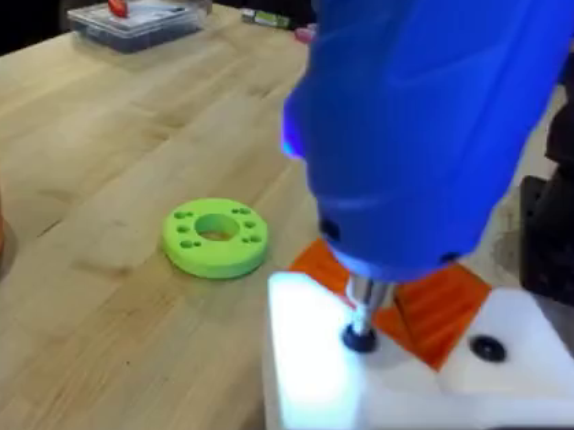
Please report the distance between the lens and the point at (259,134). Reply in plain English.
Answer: Around 59.9 centimeters.
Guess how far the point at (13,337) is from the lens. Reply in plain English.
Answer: That's 31.7 centimeters.
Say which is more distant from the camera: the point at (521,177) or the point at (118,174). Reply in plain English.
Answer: It would be the point at (521,177).
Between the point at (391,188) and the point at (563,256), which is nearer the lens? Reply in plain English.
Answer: I'd say the point at (391,188).
